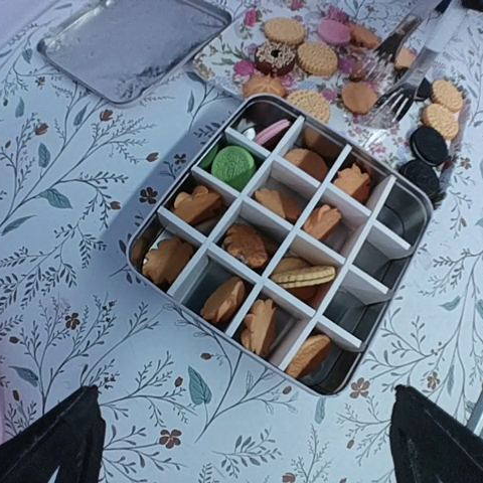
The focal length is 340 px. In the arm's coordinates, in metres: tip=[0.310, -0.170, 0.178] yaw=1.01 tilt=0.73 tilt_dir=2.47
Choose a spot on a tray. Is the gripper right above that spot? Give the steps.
Tray: pixel (352, 252)
Spot straight below the gripper: (227, 362)
Gap right in the picture ≈ 0.088 m
Gap up in the picture ≈ 0.079 m
Picture right, in the arm's axes = (cos(yaw), sin(yaw)) = (cos(1.01), sin(1.01)) = (0.532, 0.847)
Picture up, in the arm's axes = (-sin(yaw), cos(yaw)) = (-0.847, 0.532)
Move = gap right × picture right + gap up × picture up = 0.088 × (0.532, 0.847) + 0.079 × (-0.847, 0.532) = (-0.020, 0.117) m
New position = tip + move = (0.310, -0.170) + (-0.020, 0.117) = (0.290, -0.053) m
Distance to move = √((-0.020)² + 0.117²) = 0.119 m
Lined up (within 0.02 m)? 0.119 ≥ 0.02, so no
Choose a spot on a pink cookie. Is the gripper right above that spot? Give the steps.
Pink cookie: pixel (334, 32)
Spot straight below the gripper: (227, 362)
Gap right in the picture ≈ 0.126 m
Gap up in the picture ≈ 0.364 m
Picture right, in the arm's axes = (cos(yaw), sin(yaw)) = (cos(1.01), sin(1.01)) = (0.532, 0.847)
Picture up, in the arm's axes = (-sin(yaw), cos(yaw)) = (-0.847, 0.532)
Move = gap right × picture right + gap up × picture up = 0.126 × (0.532, 0.847) + 0.364 × (-0.847, 0.532) = (-0.241, 0.300) m
New position = tip + move = (0.310, -0.170) + (-0.241, 0.300) = (0.069, 0.130) m
Distance to move = √((-0.241)² + 0.300²) = 0.385 m
Lined up (within 0.02 m)? 0.385 ≥ 0.02, so no
